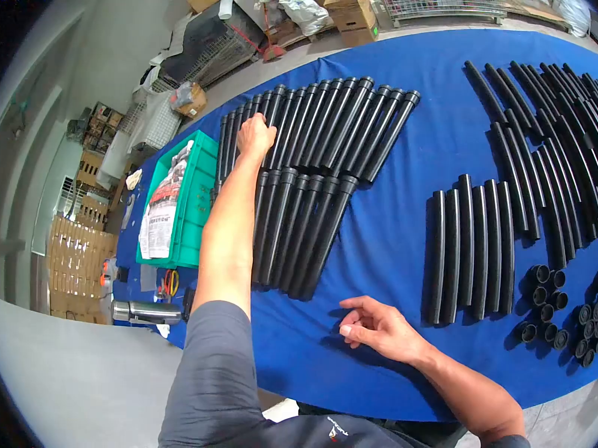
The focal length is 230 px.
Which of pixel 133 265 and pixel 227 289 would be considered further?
pixel 133 265

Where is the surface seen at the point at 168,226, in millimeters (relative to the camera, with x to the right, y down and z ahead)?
(-357, 5, 551)

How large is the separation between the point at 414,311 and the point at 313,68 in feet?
2.41

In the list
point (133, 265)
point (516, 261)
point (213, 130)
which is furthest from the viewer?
point (133, 265)

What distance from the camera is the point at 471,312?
0.26 metres

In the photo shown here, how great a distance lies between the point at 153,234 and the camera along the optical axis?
1.831ft

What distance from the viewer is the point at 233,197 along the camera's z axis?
0.34m

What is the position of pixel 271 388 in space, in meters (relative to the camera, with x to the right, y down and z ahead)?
(-0.069, 0.362, 0.408)

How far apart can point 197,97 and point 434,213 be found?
3163 millimetres

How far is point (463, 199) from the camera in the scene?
31.1cm

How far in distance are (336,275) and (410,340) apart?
7.33 inches

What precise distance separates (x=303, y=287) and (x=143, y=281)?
32.15 inches

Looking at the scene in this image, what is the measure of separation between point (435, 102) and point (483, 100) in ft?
0.39

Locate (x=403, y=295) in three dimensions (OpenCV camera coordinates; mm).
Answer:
(174, 120, 343)

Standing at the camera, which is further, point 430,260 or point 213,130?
point 213,130

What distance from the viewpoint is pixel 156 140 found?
2.48 metres

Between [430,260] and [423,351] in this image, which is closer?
[423,351]

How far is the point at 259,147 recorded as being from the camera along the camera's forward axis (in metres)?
0.43

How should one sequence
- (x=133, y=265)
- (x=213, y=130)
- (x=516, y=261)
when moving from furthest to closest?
(x=133, y=265) → (x=213, y=130) → (x=516, y=261)

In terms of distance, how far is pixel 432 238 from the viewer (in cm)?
33.3

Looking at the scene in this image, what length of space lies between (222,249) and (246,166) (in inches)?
6.64

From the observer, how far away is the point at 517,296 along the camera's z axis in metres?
0.23

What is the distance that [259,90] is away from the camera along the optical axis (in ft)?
2.44
